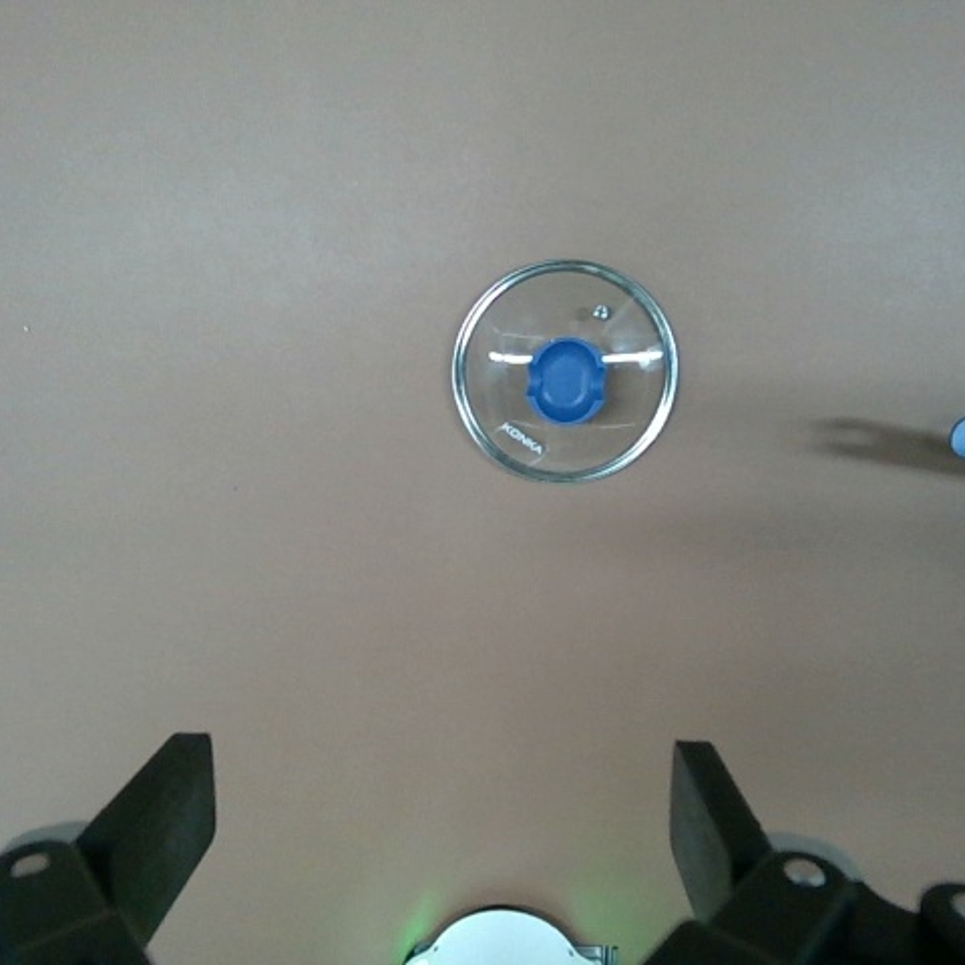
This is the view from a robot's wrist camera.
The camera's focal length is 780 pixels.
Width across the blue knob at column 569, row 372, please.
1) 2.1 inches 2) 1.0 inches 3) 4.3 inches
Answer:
1
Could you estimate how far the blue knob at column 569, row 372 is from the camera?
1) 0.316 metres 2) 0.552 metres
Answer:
2
